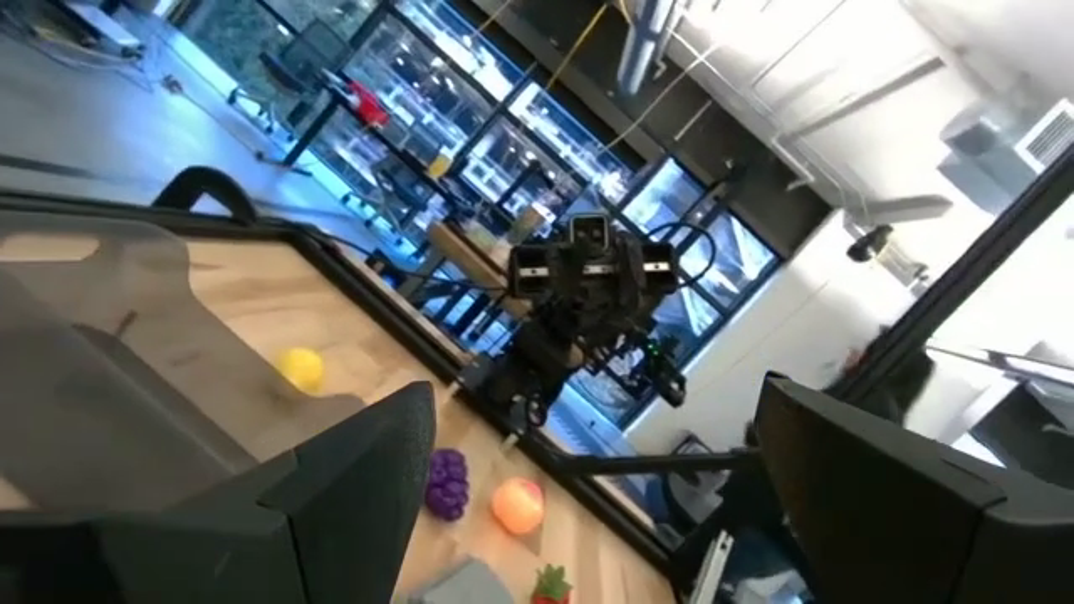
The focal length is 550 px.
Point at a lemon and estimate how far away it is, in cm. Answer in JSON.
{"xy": [299, 366], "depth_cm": 44.3}
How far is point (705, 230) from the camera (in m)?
4.59
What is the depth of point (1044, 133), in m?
2.62
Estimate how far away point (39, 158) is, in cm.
224.6
